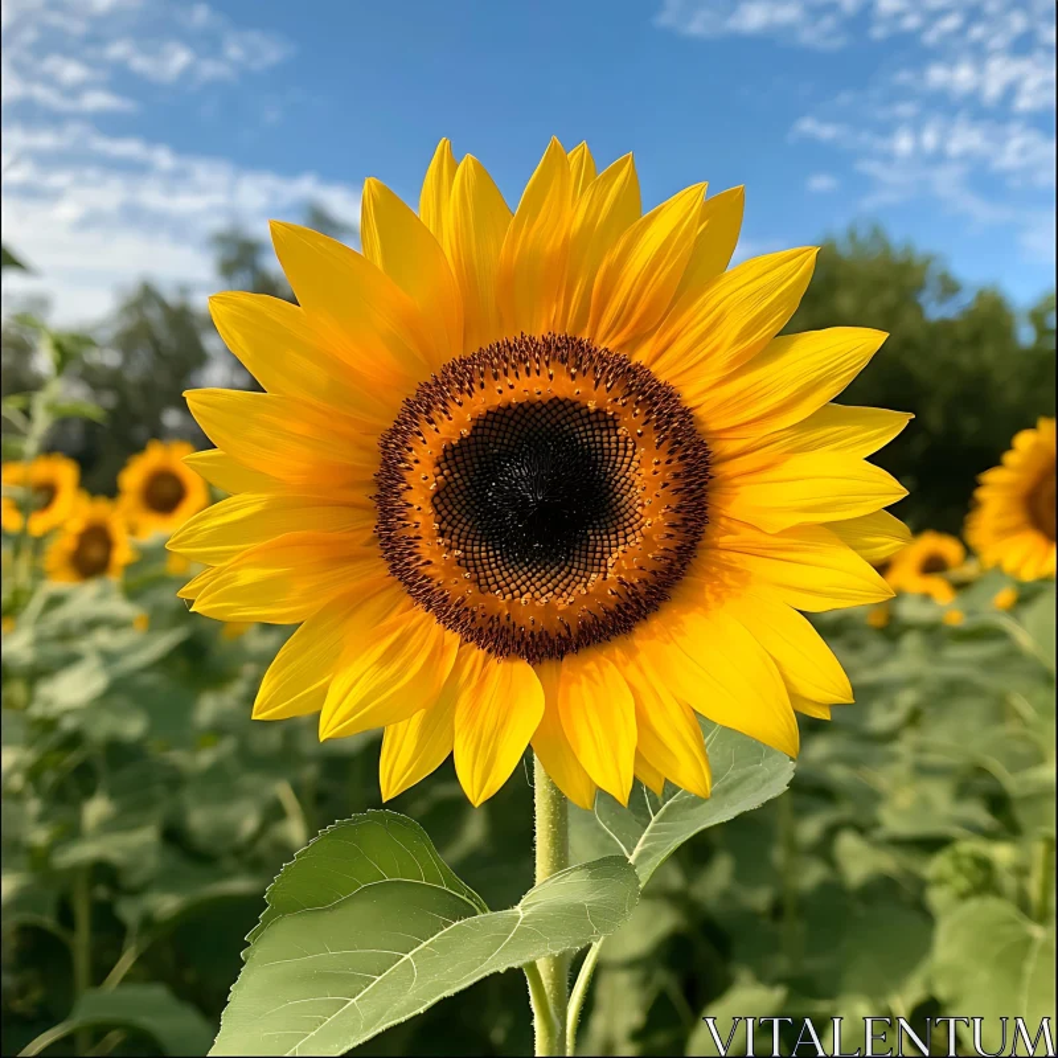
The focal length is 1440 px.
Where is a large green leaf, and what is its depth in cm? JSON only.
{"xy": [394, 935], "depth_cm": 29.1}
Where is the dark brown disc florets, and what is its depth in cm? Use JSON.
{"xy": [540, 496], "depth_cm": 34.2}
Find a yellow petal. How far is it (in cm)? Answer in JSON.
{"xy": [263, 524], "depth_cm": 32.8}
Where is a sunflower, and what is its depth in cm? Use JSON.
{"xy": [540, 479], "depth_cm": 34.3}
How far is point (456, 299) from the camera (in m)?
0.330
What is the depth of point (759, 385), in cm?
33.1
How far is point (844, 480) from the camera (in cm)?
32.1
